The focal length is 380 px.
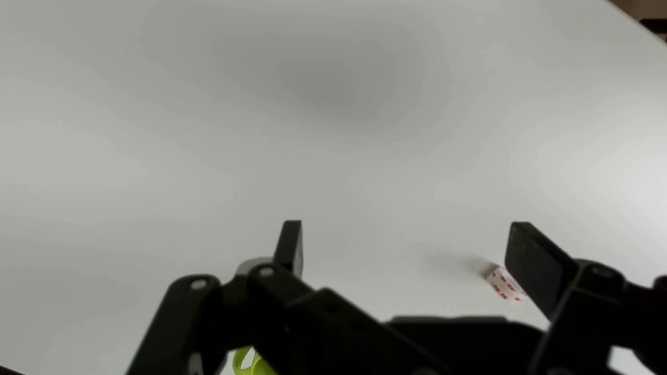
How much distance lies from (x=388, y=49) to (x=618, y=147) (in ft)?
0.84

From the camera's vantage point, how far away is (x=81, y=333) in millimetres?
535

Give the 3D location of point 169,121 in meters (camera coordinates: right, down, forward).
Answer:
(-0.172, -0.071, 0.398)

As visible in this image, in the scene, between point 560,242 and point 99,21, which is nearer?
point 99,21

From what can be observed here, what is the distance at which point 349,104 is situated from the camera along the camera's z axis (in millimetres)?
383

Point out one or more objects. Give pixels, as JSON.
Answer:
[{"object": "mug", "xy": [262, 367]}]

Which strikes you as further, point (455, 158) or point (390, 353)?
point (455, 158)

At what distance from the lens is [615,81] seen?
36.1 centimetres

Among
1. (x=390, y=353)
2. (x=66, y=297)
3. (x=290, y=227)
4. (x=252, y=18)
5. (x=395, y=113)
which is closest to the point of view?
(x=390, y=353)

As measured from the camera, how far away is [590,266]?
0.391 ft

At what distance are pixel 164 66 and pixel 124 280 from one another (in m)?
0.28

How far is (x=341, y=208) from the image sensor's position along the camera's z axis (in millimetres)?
432

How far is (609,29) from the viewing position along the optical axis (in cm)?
34.3

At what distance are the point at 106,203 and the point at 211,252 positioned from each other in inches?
5.19

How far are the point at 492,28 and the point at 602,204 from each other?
230mm

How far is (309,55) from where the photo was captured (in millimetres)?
364

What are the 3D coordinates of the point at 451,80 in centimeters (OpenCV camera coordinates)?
(11.2, -10.4, 36.8)

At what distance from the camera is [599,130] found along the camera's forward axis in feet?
1.25
